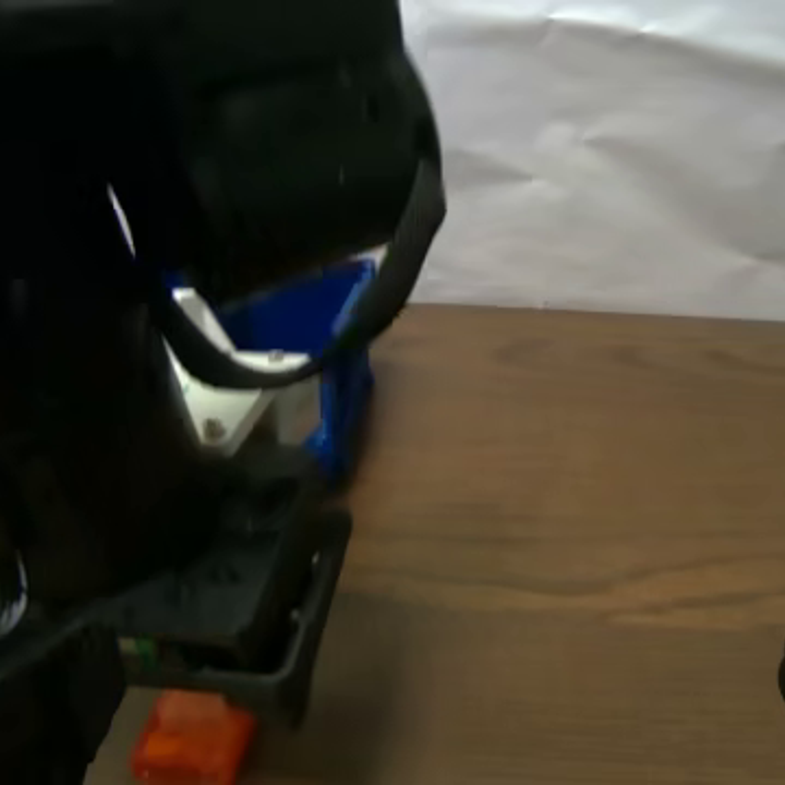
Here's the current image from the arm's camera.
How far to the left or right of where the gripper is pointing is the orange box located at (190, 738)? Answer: Left by 9.5cm.
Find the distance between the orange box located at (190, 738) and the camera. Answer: 24.8cm.
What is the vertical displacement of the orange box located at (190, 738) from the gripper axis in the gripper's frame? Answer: Down by 14.8cm.
